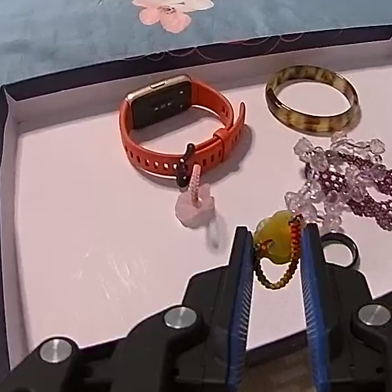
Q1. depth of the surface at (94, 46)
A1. Around 424mm.

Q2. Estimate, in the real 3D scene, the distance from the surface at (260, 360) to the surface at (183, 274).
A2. Around 56mm.

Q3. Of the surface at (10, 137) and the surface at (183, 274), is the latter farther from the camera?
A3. Nope.

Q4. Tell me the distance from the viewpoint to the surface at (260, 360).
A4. Around 149mm.

